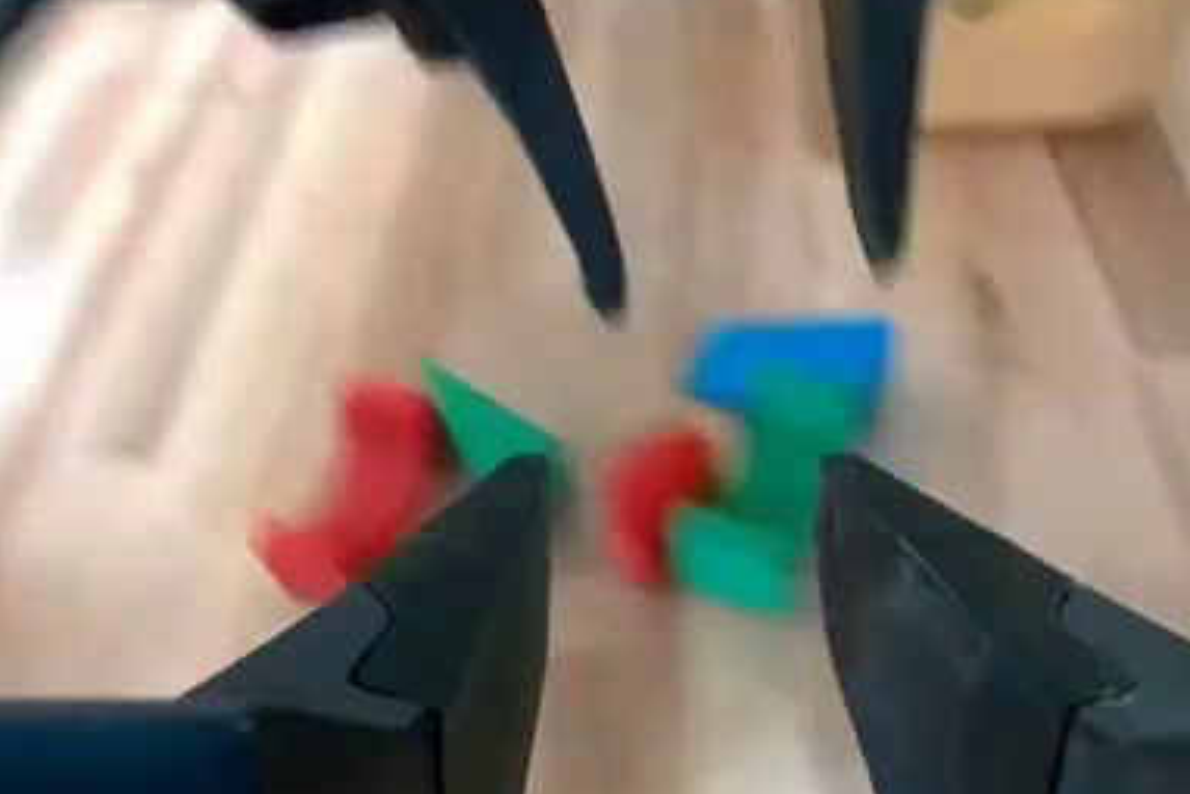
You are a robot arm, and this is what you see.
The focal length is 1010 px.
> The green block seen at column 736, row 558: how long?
Around 3.5 centimetres.
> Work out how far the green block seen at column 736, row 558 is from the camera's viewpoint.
Around 25.4 centimetres.
